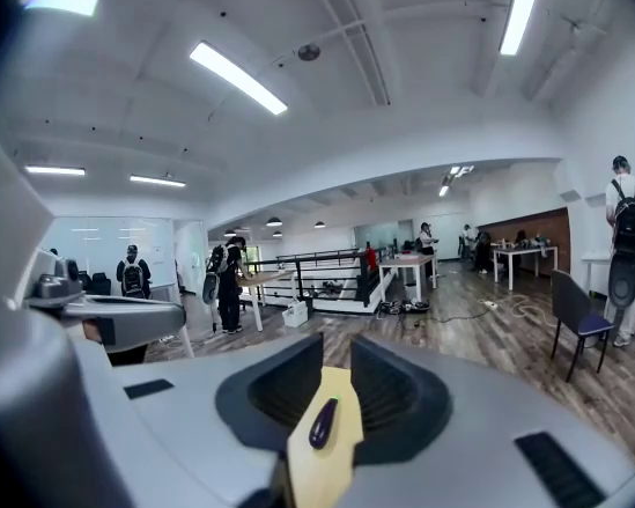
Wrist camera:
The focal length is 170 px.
[request] Which is the more faraway one, pixel (307, 237) or pixel (242, 104)?
[reply] pixel (307, 237)
[request] How long would a straight line from pixel (290, 101) to pixel (356, 137) be?
[reply] 4.4 ft
[request] Find the distance between pixel (327, 152) and the camera.
[reply] 9.6 ft
[request] How far off is pixel (208, 331) from whoever took this picture?
[reply] 8.7 ft
[request] Compute the depth of pixel (290, 101) in camera coordinates.
[reply] 8.1 ft
